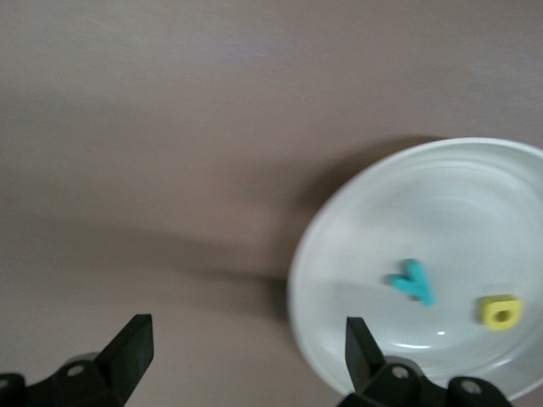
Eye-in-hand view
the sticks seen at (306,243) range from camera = not in frame
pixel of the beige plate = (442,204)
